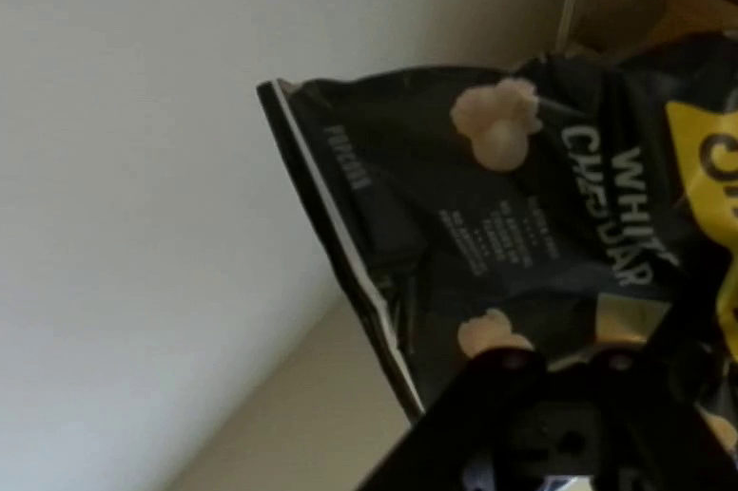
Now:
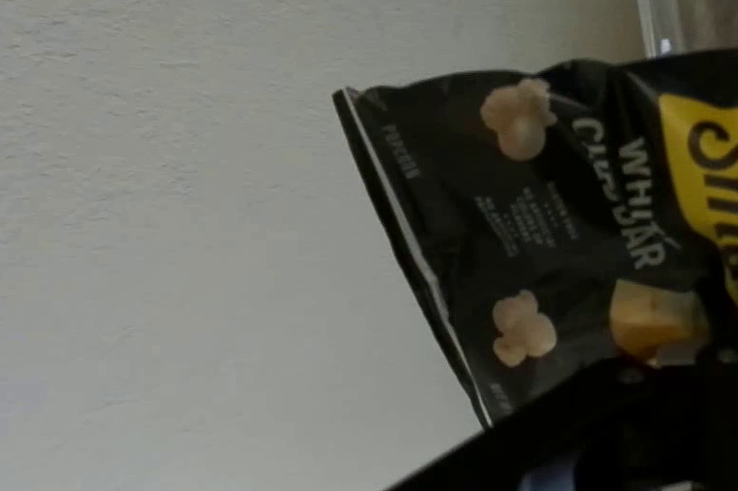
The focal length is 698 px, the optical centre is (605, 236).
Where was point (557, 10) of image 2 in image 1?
out of view
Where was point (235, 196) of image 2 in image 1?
out of view
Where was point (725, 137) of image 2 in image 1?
moved
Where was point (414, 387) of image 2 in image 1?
[230, 202]
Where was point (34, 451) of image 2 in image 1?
out of view
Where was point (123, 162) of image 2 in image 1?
out of view
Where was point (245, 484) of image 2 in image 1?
[16, 266]
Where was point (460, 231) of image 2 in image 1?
moved
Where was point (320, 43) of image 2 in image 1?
out of view
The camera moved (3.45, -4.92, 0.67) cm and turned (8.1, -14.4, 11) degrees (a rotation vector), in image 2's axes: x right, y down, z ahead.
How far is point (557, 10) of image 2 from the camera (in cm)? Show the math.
Same point in image 1: out of view, so can't triangulate
Estimated depth ≈ 89.2 cm
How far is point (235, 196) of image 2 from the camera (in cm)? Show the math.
Same point in image 1: out of view, so can't triangulate
Estimated depth ≈ 59.7 cm
